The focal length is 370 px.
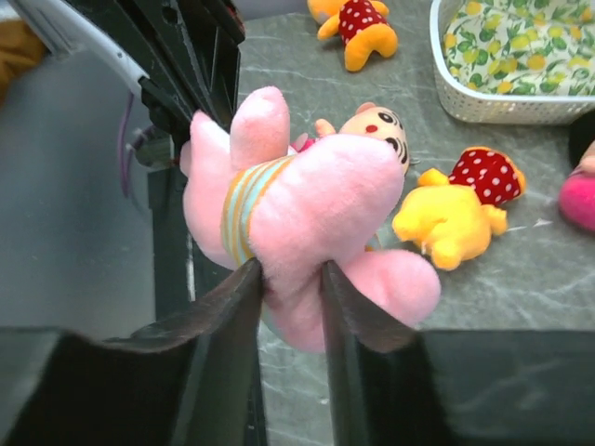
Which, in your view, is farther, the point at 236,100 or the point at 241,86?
the point at 241,86

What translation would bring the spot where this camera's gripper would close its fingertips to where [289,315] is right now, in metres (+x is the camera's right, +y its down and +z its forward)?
(-0.001, 0.020, 0.000)

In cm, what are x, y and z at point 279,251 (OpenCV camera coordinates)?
(-1.0, 1.1, 13.8)

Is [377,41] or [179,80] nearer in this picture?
[179,80]

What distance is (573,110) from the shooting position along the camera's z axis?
1.664ft

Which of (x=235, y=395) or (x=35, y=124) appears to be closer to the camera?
(x=235, y=395)

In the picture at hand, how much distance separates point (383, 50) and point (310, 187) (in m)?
0.578

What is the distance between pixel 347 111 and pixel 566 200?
0.343 meters

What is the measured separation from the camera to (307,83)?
0.637 metres

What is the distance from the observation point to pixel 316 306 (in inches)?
5.87

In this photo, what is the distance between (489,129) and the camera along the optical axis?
575 mm

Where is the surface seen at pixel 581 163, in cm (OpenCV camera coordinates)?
(36.3, -7.6, 47.3)

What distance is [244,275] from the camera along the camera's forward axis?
120 mm

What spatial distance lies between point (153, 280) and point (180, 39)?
39.3cm

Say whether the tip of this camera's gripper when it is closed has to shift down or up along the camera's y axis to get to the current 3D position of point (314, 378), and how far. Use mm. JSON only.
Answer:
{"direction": "down", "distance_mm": 178}

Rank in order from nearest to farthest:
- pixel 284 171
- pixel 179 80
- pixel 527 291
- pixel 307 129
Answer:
1. pixel 284 171
2. pixel 179 80
3. pixel 527 291
4. pixel 307 129

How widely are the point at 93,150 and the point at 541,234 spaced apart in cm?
70.9

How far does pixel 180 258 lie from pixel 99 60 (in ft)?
1.482

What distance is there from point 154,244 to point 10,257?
0.741 feet

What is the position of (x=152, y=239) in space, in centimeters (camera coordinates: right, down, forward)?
(-22.5, 2.7, 54.0)

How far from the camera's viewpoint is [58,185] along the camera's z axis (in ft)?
1.935

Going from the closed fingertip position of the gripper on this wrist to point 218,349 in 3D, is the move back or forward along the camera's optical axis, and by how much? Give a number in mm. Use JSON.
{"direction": "back", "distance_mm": 76}

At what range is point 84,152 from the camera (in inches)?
24.05

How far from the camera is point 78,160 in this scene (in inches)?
23.85

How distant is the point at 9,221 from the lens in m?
0.571

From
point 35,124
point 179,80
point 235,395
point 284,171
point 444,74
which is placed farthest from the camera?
point 35,124

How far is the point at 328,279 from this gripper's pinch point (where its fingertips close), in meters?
0.033
